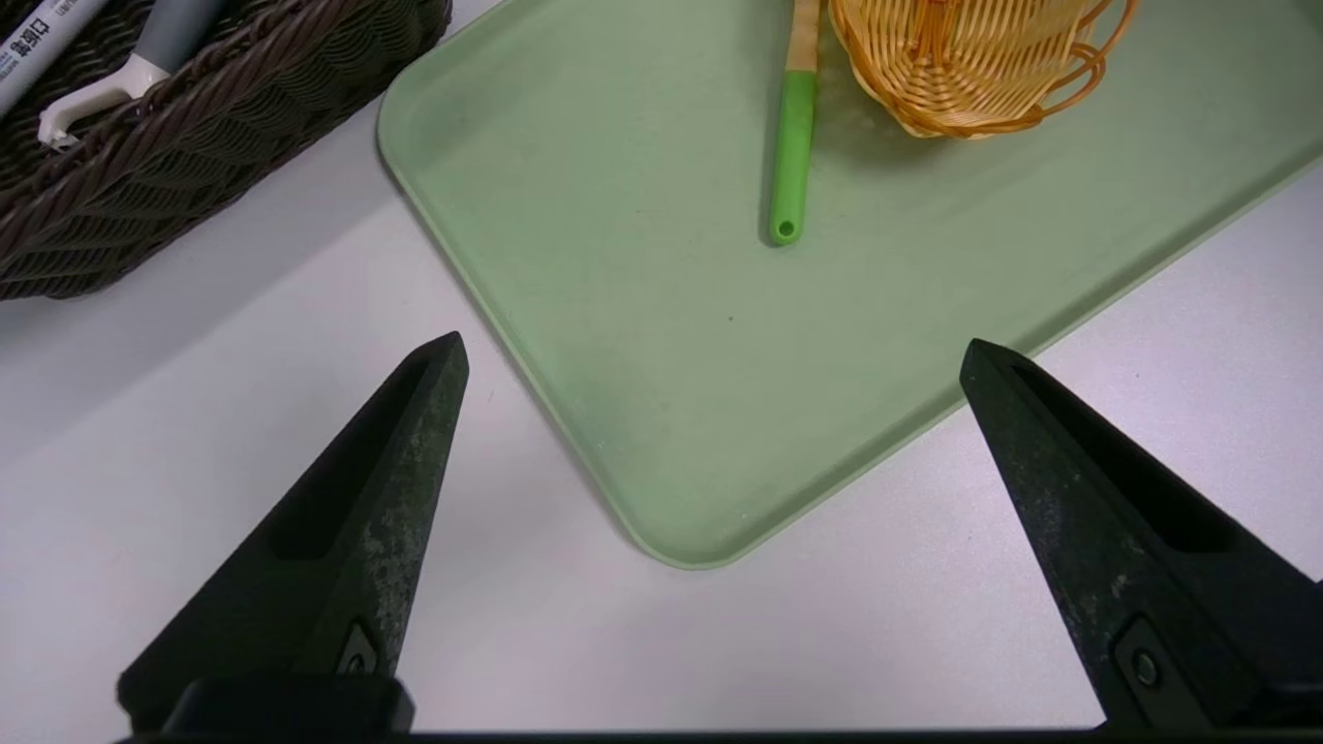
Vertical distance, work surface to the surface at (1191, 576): 22.3 cm
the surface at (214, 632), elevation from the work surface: 23.5 cm
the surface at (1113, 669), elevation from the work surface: 21.1 cm
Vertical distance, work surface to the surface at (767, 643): 0.0 cm
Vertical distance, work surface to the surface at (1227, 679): 22.9 cm
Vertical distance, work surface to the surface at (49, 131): 2.6 cm
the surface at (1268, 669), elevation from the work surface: 23.2 cm
